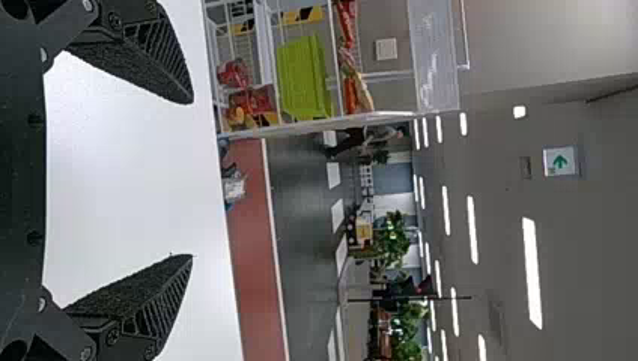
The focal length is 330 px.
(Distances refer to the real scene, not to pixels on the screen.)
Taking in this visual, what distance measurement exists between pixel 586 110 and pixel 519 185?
60.17 inches

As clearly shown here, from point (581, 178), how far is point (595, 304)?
1.057 m

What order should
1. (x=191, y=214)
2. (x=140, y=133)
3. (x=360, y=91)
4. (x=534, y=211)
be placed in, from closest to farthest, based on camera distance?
(x=140, y=133)
(x=191, y=214)
(x=360, y=91)
(x=534, y=211)

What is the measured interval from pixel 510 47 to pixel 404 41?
0.603 m

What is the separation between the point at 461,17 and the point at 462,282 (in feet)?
22.842

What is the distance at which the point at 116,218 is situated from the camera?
1.019 feet

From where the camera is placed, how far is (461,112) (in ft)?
8.213

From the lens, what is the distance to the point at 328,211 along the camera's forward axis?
6445mm

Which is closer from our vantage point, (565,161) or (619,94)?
(619,94)

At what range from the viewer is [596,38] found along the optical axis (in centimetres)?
177.2

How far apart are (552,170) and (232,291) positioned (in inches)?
118.75

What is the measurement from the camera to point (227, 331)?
49.2cm

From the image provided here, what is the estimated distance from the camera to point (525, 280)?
3997mm

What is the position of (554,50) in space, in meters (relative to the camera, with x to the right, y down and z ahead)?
(1.323, -0.725, 1.812)

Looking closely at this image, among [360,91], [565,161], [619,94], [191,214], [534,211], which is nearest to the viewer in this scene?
[191,214]

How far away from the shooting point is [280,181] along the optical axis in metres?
3.618

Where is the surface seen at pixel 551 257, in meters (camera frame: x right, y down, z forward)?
(2.379, 0.809, 3.304)

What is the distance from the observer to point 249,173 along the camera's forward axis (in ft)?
9.102

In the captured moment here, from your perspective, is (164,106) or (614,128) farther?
(614,128)

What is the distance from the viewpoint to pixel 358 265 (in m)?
9.282

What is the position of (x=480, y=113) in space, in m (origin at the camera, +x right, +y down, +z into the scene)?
(2.530, -1.028, 5.078)

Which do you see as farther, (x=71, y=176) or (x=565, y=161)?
(x=565, y=161)

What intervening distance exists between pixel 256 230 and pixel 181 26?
2490mm
